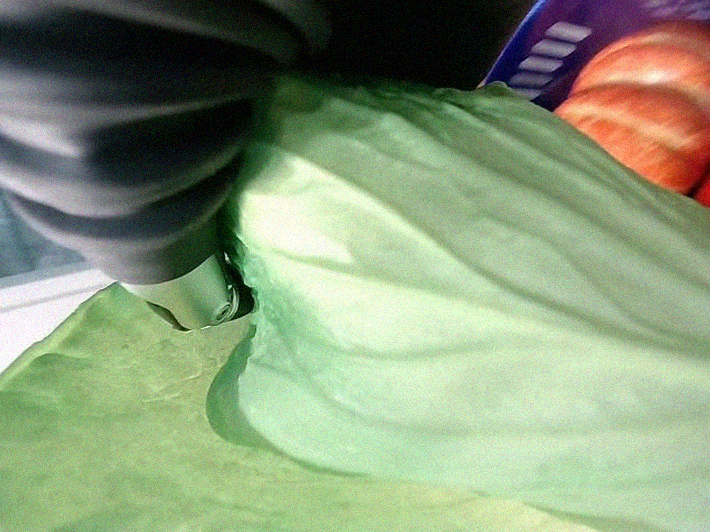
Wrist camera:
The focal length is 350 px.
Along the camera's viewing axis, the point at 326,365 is 11.0 centimeters out.
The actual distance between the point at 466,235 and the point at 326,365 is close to 5.7 centimeters.
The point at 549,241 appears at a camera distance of 10.3 centimeters.
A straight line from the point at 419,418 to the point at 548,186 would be 8.3 centimeters long.
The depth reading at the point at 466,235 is 10.0 centimeters.
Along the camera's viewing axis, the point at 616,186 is 11.5 centimeters out.
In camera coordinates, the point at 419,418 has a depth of 10.7 centimeters.
